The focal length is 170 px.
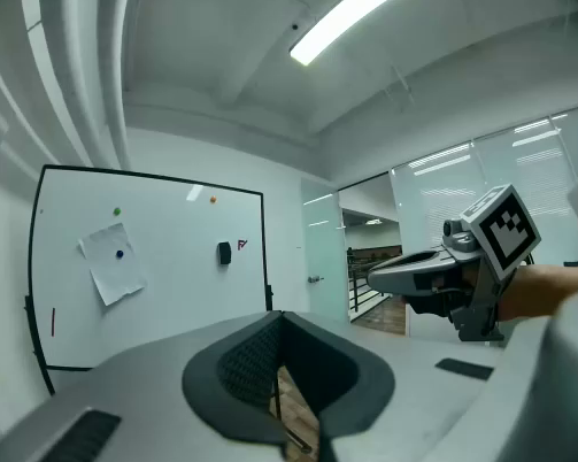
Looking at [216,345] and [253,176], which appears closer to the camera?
[216,345]

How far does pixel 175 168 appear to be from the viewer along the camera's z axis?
56.03 inches

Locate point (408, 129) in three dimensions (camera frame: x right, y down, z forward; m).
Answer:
(1.696, -1.425, 1.970)

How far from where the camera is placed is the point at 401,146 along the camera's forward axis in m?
2.080

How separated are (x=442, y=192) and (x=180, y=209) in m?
2.686

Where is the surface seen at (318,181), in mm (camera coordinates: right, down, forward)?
(487, -810, 2732)

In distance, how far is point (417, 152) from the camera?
1929 mm

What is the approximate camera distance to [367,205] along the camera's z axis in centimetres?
278.4

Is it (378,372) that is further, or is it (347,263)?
(347,263)

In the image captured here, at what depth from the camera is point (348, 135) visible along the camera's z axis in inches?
105.60

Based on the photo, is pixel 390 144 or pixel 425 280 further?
pixel 390 144

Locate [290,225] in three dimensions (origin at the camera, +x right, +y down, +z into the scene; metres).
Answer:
(0.015, -0.065, 2.194)

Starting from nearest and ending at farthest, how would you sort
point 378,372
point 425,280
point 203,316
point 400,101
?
point 378,372 < point 425,280 < point 203,316 < point 400,101

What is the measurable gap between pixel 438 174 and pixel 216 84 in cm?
309.2

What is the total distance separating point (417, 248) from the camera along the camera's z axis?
1.986m

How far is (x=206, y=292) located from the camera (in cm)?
78.5

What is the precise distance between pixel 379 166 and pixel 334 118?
3.925 feet

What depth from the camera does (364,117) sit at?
2.426m

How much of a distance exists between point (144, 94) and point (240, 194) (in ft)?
6.320

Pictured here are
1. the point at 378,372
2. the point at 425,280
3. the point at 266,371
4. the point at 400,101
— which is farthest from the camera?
the point at 400,101

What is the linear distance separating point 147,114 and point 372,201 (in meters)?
3.309

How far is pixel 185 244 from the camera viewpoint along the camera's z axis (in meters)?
0.758

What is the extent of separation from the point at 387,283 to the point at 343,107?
3.153 m
